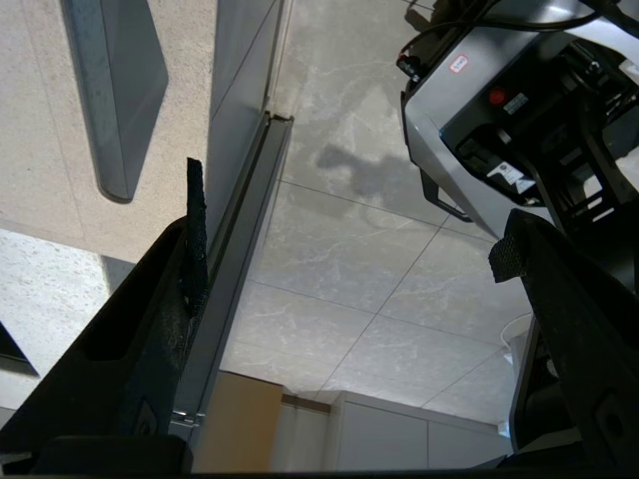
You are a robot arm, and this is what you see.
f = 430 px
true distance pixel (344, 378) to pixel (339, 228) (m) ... 1.16
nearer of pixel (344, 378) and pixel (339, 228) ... pixel (339, 228)
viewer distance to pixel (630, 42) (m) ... 0.64
